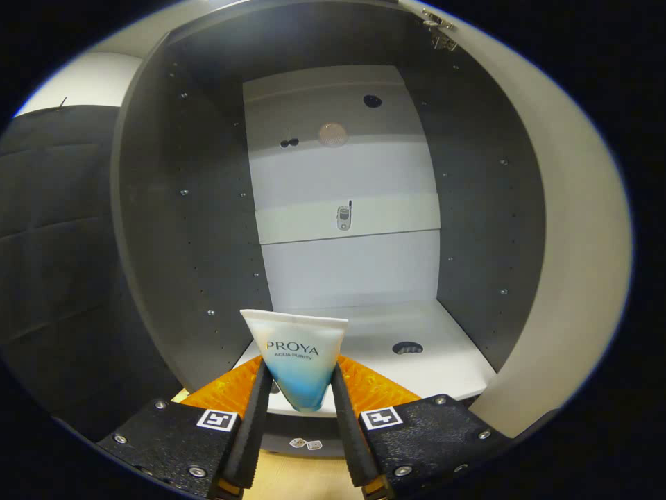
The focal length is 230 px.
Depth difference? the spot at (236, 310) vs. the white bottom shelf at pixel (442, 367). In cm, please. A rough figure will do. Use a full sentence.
The additional distance from the camera to the spot at (236, 310), beyond the white bottom shelf at pixel (442, 367), is 7 cm.

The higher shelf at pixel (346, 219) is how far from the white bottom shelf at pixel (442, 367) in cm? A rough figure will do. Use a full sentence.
The distance of the white bottom shelf at pixel (442, 367) from the higher shelf at pixel (346, 219) is about 32 cm.

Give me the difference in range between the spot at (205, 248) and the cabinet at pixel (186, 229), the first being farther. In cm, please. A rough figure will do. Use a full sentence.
Along the depth axis, the spot at (205, 248) lies beyond the cabinet at pixel (186, 229) by 4 cm.

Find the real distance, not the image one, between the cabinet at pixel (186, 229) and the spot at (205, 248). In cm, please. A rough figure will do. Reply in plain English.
Straight-line distance, the cabinet at pixel (186, 229) to the spot at (205, 248): 4 cm.

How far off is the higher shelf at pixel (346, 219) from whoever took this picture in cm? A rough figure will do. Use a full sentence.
The higher shelf at pixel (346, 219) appears at a camera distance of 41 cm.

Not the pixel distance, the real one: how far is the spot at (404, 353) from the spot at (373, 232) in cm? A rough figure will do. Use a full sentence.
distance from the spot at (404, 353) to the spot at (373, 232) is roughly 25 cm

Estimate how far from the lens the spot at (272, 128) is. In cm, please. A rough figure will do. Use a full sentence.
As far as I can tell, the spot at (272, 128) is 37 cm from the camera.

